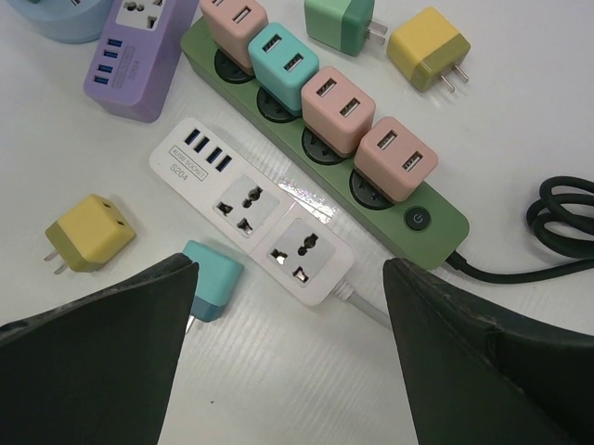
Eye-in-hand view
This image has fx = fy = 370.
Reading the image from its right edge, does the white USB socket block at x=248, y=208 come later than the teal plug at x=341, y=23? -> Yes
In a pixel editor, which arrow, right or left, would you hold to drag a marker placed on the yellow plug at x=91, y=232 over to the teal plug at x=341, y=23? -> Right
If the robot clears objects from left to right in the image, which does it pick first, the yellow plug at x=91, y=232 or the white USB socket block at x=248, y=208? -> The yellow plug
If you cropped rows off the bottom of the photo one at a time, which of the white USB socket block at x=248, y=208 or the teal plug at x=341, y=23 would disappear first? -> The white USB socket block
